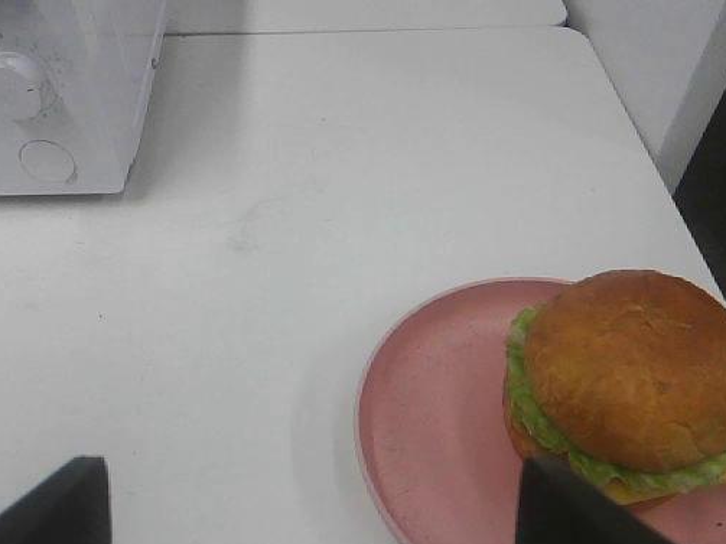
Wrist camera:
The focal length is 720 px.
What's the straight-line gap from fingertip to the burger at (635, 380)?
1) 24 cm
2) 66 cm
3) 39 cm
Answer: 1)
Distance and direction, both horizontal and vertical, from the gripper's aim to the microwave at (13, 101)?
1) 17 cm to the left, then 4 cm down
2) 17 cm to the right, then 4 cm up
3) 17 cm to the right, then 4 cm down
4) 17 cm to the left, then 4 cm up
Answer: 4)
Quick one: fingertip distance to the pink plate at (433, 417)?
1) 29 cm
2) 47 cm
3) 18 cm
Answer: 1)
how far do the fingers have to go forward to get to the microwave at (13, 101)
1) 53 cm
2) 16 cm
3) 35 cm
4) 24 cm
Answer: 3)
